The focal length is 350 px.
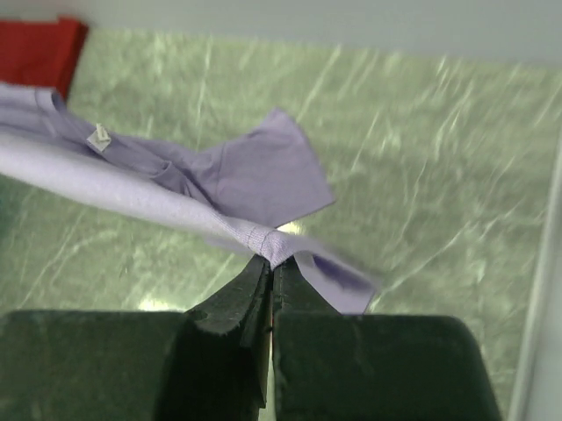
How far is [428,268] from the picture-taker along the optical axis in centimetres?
46.8

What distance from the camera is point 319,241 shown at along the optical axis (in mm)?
514

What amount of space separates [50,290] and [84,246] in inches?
4.12

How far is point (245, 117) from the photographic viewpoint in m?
0.584

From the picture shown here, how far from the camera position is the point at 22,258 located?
2.150 feet

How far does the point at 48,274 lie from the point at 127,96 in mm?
364

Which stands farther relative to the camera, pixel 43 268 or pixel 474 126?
pixel 43 268

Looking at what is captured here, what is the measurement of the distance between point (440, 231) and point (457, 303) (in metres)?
0.098

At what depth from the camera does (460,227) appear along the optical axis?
46.7 cm

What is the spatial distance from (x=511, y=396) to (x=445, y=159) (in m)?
0.312

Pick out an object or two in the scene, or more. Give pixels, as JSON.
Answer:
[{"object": "hem", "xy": [264, 239]}]

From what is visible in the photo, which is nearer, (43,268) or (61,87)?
(43,268)

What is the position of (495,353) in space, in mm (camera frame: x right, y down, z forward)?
(261, 182, 430)

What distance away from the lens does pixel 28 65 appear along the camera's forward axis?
2.367ft

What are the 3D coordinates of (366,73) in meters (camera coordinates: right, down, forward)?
(0.124, -0.214, 0.543)

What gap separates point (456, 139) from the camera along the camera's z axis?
0.490m

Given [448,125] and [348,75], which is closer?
[448,125]

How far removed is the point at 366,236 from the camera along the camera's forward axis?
497mm
